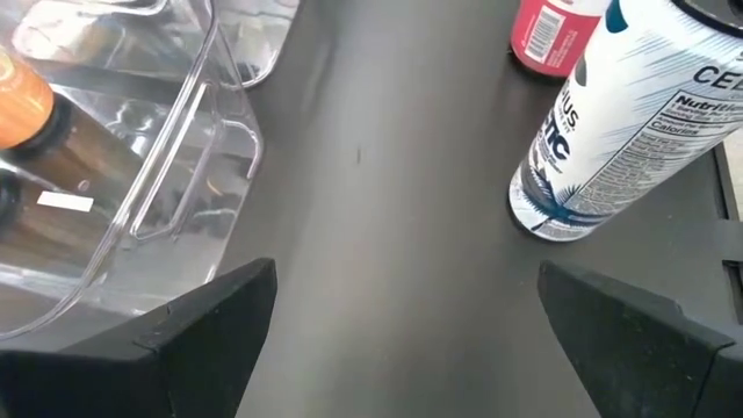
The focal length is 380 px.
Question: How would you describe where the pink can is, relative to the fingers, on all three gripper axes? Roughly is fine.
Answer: The fingertips need to go 4 inches to the right, 3 inches up and 6 inches forward.

